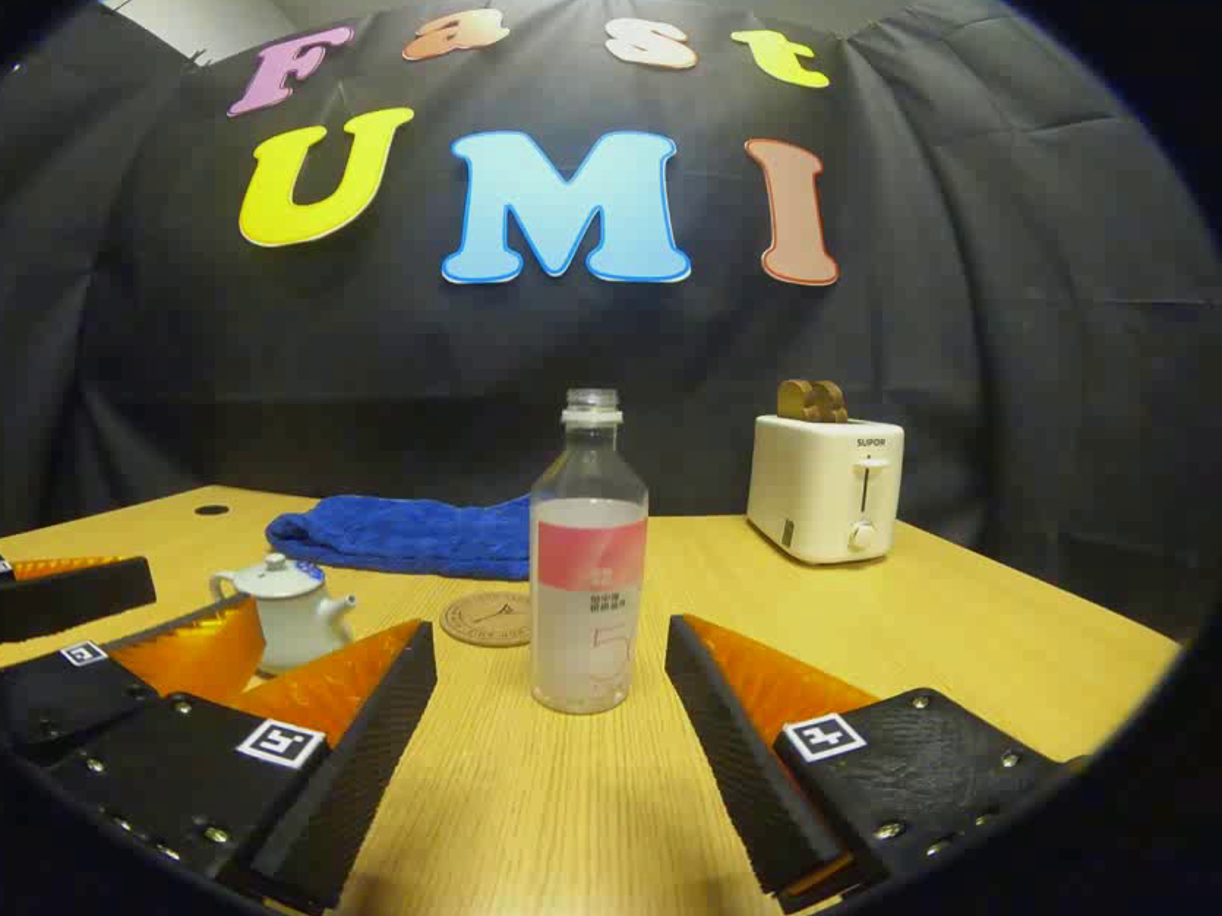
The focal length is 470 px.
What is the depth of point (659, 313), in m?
0.628
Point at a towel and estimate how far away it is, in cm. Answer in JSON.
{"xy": [397, 534], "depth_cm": 46.8}
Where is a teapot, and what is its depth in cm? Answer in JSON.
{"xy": [289, 609], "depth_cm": 22.2}
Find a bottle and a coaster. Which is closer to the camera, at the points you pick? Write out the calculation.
Bottle: at (589, 577), depth: about 20.1 cm
Coaster: at (488, 616), depth: about 33.4 cm
Compare the depths: 20.1 < 33.4
Closer to the camera: bottle
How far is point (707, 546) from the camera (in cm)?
49.4
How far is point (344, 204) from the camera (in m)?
0.656
